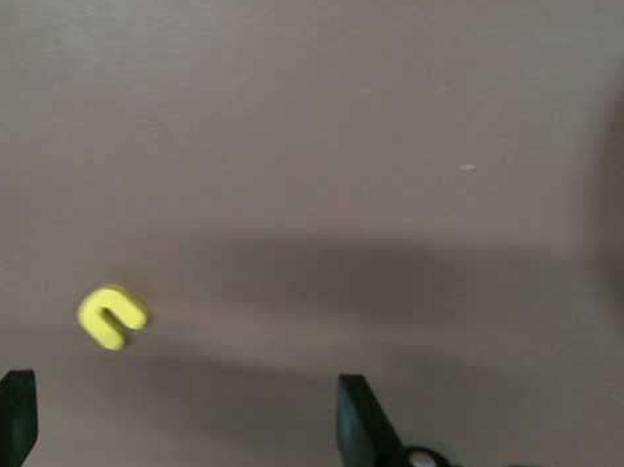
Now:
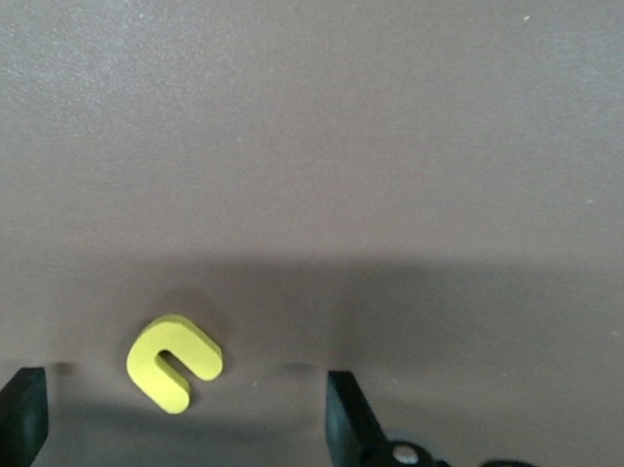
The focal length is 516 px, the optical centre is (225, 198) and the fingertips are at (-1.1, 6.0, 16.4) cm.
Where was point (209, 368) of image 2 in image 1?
[136, 321]
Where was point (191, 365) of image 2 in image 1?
[126, 319]
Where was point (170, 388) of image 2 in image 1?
[109, 332]
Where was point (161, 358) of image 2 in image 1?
[104, 312]
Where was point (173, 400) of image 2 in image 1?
[111, 340]
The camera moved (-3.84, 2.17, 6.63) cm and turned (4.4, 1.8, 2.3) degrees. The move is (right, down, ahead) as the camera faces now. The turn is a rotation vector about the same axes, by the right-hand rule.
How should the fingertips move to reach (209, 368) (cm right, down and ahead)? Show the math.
Same point in image 1: (136, 321)
Lens distortion: small
Corrected for the turn = (136, 321) rotated by (-4.4, -1.8, -2.3) degrees = (123, 369)
Disparity in x = 123 - 209 = -86 px
Pixels from centre = 123 - 225 = -102 px
Depth = (focal length * move right - pixels from centre * move ahead) / disparity = (516 * (-3.84) - (-102) * 6.63) / (-86) = (-1981.44 - (-676.26)) / (-86) = -1305.18 / (-86) = 15.2 cm
Right of the camera = (x - centre x) * depth / focal length = (209 - 225) * 15.2 / 516 = -0.5 cm
Down from the camera = (y - centre y) * depth / focal length = (368 - 198) * 15.2 / 516 = 5.0 cm
From the fingertips = (right, down, depth) - fingertips = (-0.5, 5.0, 15.2) - (-1.1, 6.0, 16.4) = (0.6, -1.0, -1.2) cm
Would the fingertips close on that exact spot? maybe
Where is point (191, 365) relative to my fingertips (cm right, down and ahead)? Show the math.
Same point in image 1: (126, 319)
Lens distortion: small
Corrected for the turn = (126, 319) rotated by (-4.4, -1.8, -2.3) degrees = (113, 367)
Disparity in x = 113 - 191 = -78 px
Pixels from centre = 113 - 225 = -112 px
Depth = (focal length * move right - pixels from centre * move ahead) / disparity = (516 * (-3.84) - (-112) * 6.63) / (-78) = (-1981.44 - (-742.56)) / (-78) = -1238.88 / (-78) = 15.9 cm
Right of the camera = (x - centre x) * depth / focal length = (191 - 225) * 15.9 / 516 = -1.0 cm
Down from the camera = (y - centre y) * depth / focal length = (365 - 198) * 15.9 / 516 = 5.1 cm
From the fingertips = (right, down, depth) - fingertips = (-1.0, 5.1, 15.9) - (-1.1, 6.0, 16.4) = (0.1, -0.9, -0.5) cm
Would the fingertips close on that exact spot? yes
